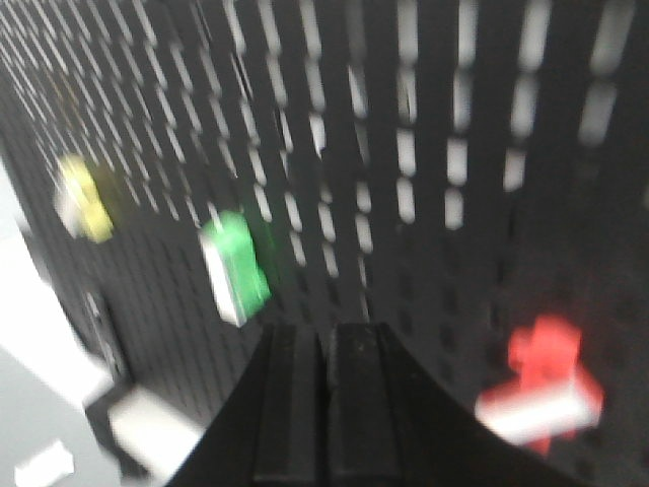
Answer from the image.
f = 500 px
camera depth of the surface at (521, 107) = 139 mm.
camera depth of the surface at (621, 47) = 121 mm.
camera depth of the surface at (504, 116) = 142 mm.
camera depth of the surface at (286, 315) = 238 mm.
